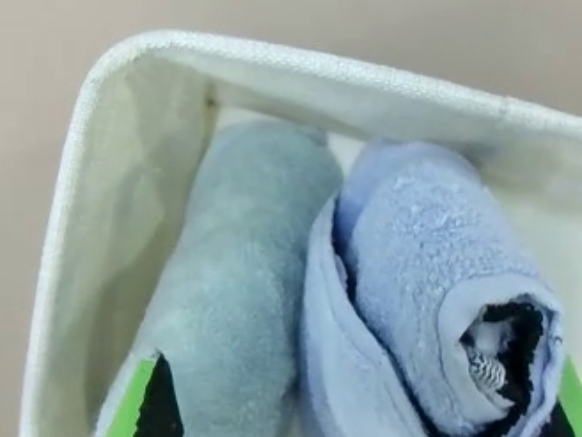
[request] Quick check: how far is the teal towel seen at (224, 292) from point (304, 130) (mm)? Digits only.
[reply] 106
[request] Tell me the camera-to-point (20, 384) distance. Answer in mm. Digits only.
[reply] 364
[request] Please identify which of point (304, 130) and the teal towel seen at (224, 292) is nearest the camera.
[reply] teal towel seen at (224, 292)
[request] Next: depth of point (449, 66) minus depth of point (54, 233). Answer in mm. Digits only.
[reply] 120
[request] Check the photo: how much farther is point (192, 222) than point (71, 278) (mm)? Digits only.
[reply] 64
